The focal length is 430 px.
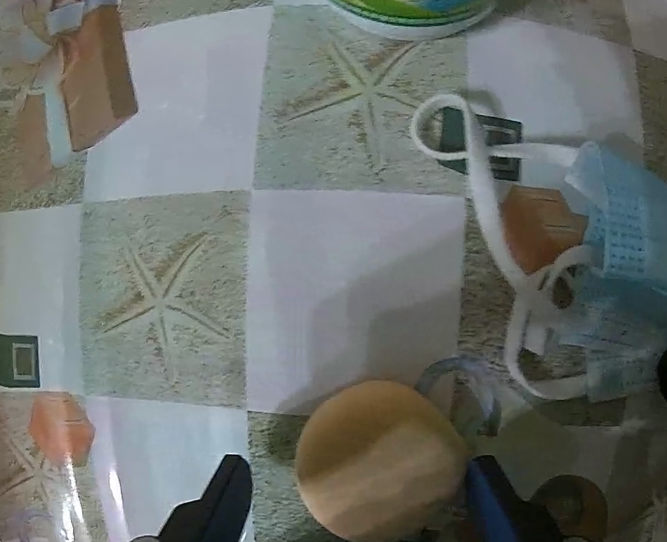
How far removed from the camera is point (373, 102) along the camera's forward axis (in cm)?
10.2

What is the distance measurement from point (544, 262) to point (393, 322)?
40mm

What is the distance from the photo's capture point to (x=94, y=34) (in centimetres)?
11.1

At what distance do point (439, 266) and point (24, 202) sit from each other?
12.7cm

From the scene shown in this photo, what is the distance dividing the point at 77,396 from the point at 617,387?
0.156 metres

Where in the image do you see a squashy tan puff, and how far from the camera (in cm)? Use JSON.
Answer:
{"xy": [379, 461], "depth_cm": 9.1}

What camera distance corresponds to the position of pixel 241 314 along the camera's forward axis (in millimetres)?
106

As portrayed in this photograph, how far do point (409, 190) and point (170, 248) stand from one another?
6.2 centimetres

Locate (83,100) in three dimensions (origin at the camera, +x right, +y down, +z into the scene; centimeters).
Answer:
(-7.7, -5.7, 11.1)

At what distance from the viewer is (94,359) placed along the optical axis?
110 millimetres

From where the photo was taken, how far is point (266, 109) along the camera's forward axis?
10.5 centimetres

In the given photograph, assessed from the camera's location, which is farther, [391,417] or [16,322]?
[16,322]

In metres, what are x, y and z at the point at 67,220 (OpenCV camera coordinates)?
(-0.079, -0.019, 0.111)

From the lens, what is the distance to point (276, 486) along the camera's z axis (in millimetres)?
105

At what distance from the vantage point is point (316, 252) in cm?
10.3

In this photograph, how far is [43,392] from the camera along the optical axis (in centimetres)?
11.3
